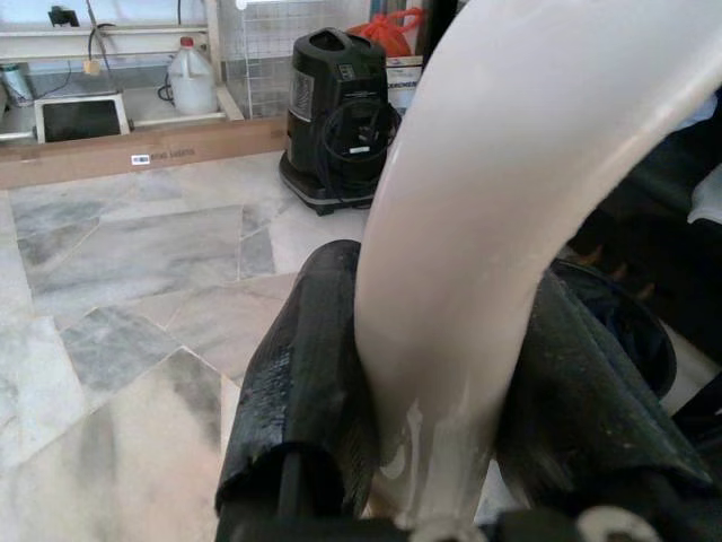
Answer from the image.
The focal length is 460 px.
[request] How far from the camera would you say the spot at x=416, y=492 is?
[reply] It's 7.0 cm away.
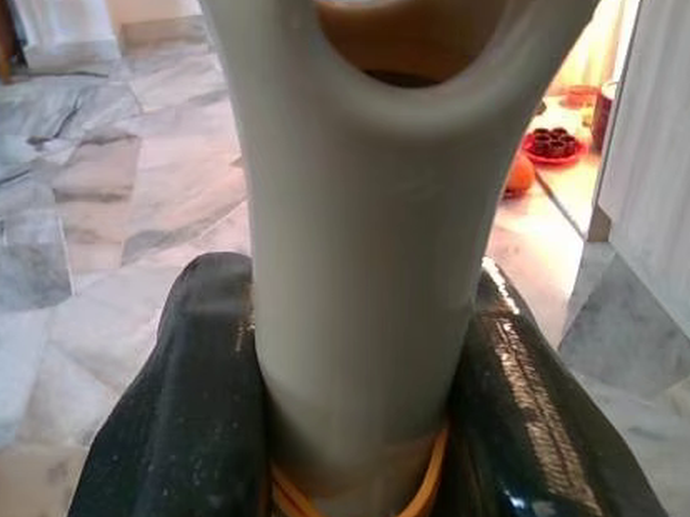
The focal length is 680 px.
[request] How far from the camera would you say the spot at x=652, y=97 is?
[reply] It's 108.2 cm away.
